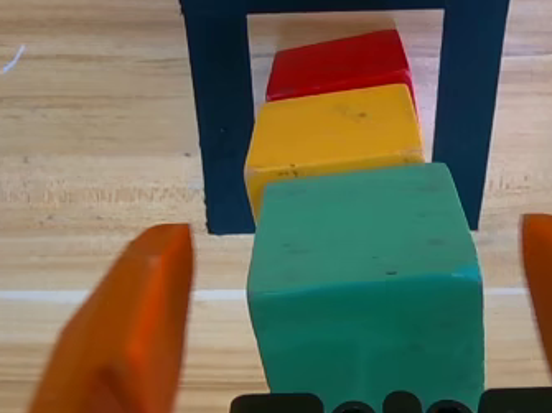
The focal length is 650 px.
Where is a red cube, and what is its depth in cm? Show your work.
Location: (361, 61)
Opposite edges: (272, 66), (407, 64)
Size in the image = sqrt((407 - 272)^2 + (66 - 64)^2) = 135 px
Actual size: about 4.2 cm
Depth = focal length * actual size / size in the image = 650 * 4.2 / 135 = 20.2 cm
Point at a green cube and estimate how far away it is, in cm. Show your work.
Location: (364, 288)
Opposite edges: (247, 293), (481, 285)
Size in the image = sqrt((481 - 247)^2 + (293 - 285)^2) = 234 px
Actual size: about 3.9 cm
Depth = focal length * actual size / size in the image = 650 * 3.9 / 234 = 10.8 cm
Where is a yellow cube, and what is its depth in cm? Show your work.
Location: (350, 129)
Opposite edges: (246, 166), (414, 108)
Size in the image = sqrt((414 - 246)^2 + (166 - 108)^2) = 178 px
Actual size: about 4.4 cm
Depth = focal length * actual size / size in the image = 650 * 4.4 / 178 = 16.1 cm
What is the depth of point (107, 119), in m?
0.223
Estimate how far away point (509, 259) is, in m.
0.251
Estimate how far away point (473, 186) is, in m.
0.235
